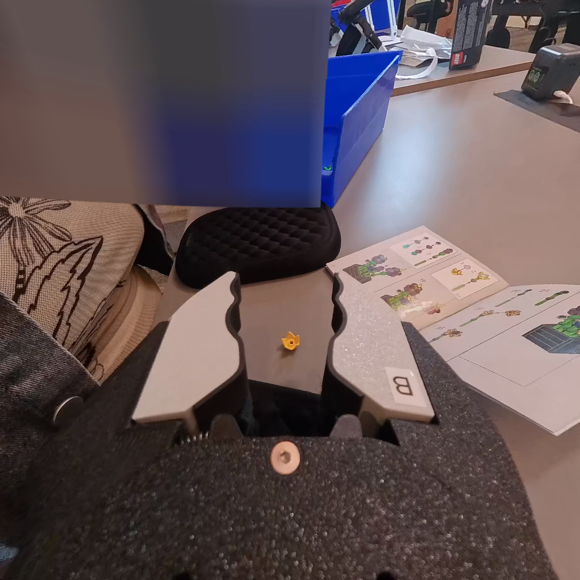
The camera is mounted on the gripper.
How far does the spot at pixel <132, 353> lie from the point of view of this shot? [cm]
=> Around 7.8 cm.
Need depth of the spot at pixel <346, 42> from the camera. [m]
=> It's about 0.669 m away.
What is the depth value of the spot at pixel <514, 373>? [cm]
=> It's about 11.5 cm away.
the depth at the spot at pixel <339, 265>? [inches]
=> Looks like 9.5 in.
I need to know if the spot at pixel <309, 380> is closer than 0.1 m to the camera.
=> No.
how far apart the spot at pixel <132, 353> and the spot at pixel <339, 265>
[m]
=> Around 0.196 m.
